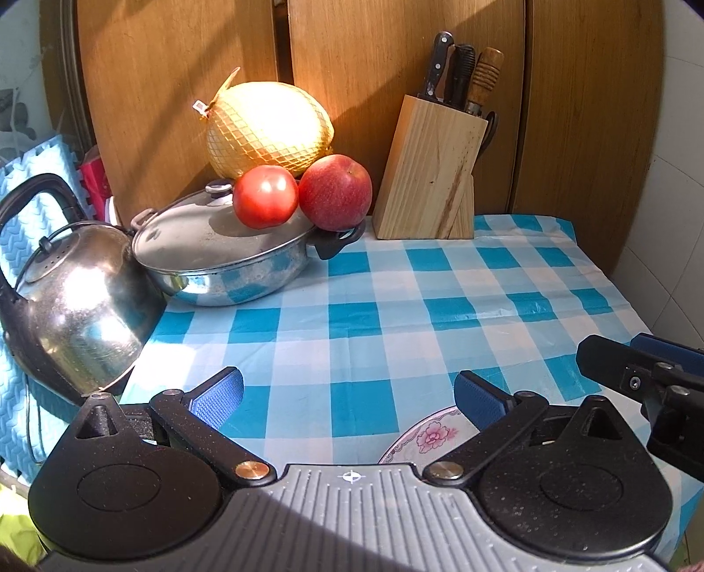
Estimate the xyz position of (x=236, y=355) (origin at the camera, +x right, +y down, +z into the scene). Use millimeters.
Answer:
(-119, 61, 326)

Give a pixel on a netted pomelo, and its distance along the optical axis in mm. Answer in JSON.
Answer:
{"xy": [269, 128], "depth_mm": 332}

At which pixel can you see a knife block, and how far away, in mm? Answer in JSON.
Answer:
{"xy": [431, 176], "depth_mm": 438}

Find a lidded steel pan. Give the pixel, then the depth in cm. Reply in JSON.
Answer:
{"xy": [220, 260], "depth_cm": 31.8}

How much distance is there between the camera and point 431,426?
20.7 cm

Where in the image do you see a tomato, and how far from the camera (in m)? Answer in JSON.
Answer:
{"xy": [265, 203], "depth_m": 0.307}

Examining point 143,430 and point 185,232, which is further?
point 185,232

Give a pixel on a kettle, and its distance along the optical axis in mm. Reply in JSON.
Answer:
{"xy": [75, 299], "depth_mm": 285}

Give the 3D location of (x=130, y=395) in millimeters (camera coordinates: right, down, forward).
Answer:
(-232, 103, 278)

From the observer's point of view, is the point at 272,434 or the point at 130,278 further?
the point at 130,278

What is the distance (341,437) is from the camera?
254 mm

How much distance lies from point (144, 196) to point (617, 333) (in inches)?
31.57

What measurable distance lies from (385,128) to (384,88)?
0.07 m

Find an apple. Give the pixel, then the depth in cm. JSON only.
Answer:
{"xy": [335, 192], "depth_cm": 32.2}

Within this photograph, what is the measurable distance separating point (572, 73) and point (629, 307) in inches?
15.90

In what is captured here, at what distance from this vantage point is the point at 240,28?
0.35 m

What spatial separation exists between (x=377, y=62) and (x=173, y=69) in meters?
0.32

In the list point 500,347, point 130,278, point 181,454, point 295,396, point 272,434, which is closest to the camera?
point 181,454

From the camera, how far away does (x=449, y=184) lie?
1.462ft

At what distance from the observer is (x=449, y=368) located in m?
0.31

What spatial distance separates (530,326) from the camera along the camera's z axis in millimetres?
344

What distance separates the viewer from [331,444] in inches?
9.82

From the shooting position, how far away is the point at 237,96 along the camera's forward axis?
0.32 meters
